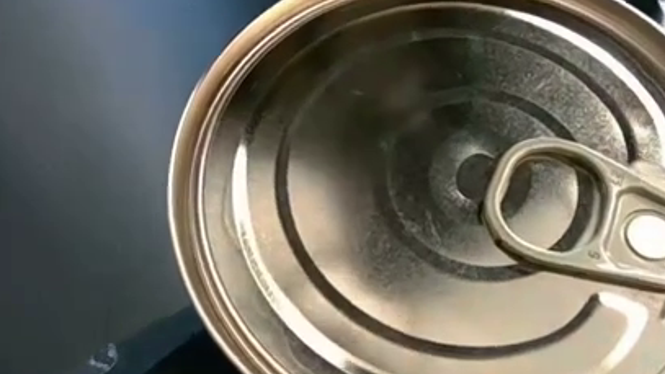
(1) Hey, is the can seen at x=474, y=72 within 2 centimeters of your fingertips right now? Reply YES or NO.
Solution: NO.
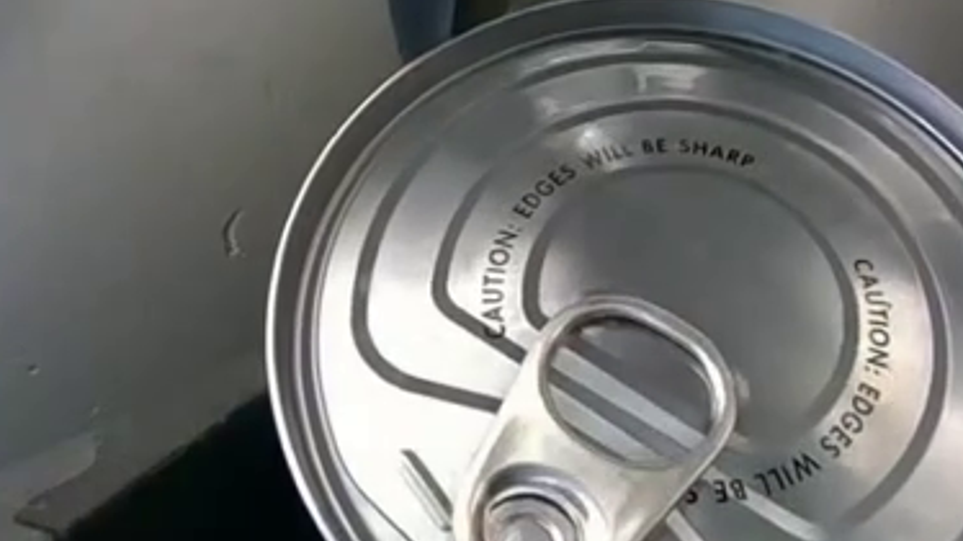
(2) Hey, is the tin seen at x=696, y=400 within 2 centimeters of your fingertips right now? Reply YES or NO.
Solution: NO.
